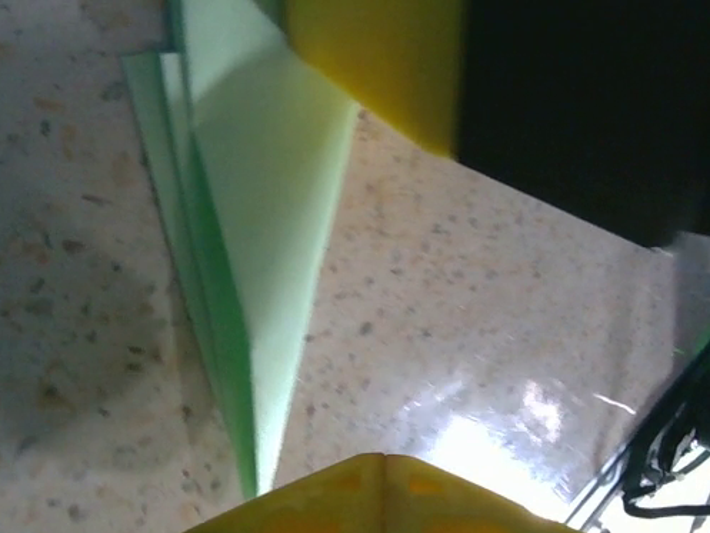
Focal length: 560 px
**Which is closer to the camera if you compare the speckled counter located at (33, 297) and the point at (499, 469)?
Options: the point at (499, 469) | the speckled counter located at (33, 297)**
the speckled counter located at (33, 297)

**Which is closer to the camera if you compare the point at (119, 169) and the point at (557, 386)?
Options: the point at (119, 169) | the point at (557, 386)**
the point at (119, 169)

**Work out how far the point at (199, 15) is from the camera's viewpoint.
Options: 8.4 cm | 17.6 cm | 77.8 cm | 37.0 cm**
8.4 cm

**Looking at this photo, what's the depth of the point at (219, 189)?
Options: 1.2 cm | 4.8 cm | 9.6 cm | 2.4 cm**
9.6 cm

